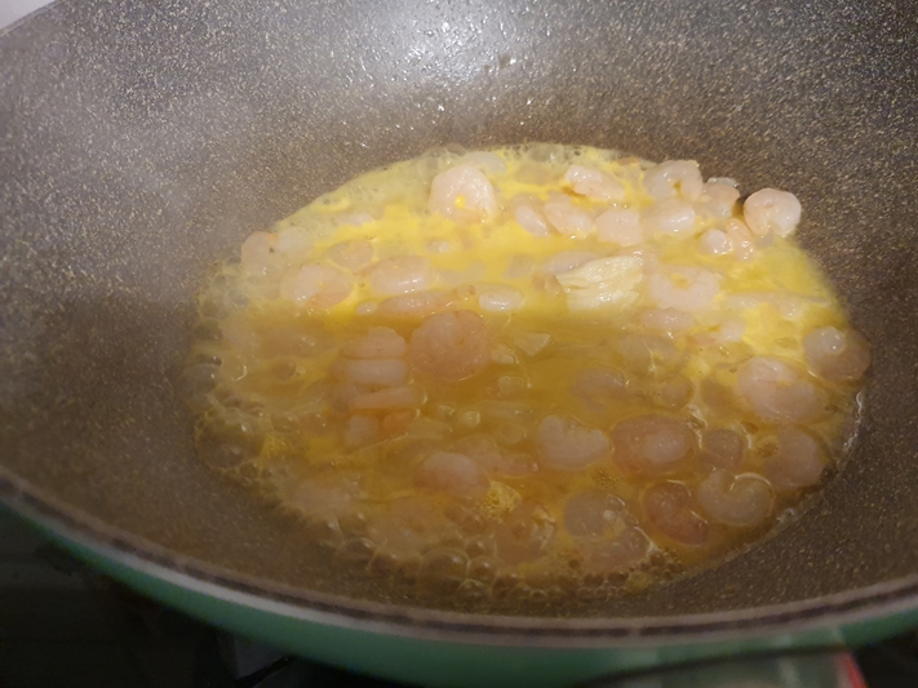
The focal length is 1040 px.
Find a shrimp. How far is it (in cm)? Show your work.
Pixel: (779, 391)
Edge pixels: (739, 369), (820, 413)
Apparent span = sqrt((820 - 739)^2 + (413 - 369)^2) = 92 px
Actual span: about 2.6 cm
Depth = focal length * actual span / apparent span = 1040 * 2.6 / 92 = 29.4 cm
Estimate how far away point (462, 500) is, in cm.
26.3
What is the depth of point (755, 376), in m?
0.292
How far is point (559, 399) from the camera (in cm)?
28.8
